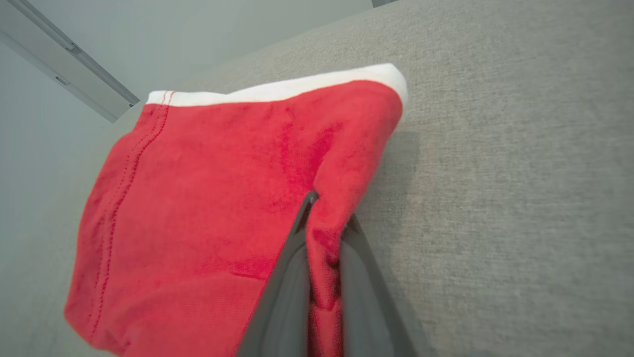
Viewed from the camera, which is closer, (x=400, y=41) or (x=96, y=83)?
(x=400, y=41)

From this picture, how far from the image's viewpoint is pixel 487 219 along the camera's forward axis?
0.093 m

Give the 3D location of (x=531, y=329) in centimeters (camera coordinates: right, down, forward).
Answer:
(6.7, 4.8, 7.3)

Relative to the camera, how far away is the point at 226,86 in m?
0.277

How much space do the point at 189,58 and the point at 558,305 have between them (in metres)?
0.879

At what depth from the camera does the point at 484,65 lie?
133 millimetres

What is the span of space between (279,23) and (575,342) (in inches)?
26.75

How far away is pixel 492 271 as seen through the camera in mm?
84

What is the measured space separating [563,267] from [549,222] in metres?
0.016

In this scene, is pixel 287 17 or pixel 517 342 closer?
pixel 517 342

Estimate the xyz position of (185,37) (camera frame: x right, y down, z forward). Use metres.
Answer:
(-0.360, -0.384, 0.660)

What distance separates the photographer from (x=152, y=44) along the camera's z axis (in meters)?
0.700

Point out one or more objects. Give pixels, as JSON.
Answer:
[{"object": "red cloth", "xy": [223, 198]}]

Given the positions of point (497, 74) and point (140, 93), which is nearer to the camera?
point (497, 74)

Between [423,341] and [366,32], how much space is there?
0.734ft

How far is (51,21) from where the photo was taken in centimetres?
68.7

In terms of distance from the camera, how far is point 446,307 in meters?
0.085

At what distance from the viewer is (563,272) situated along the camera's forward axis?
0.076 metres
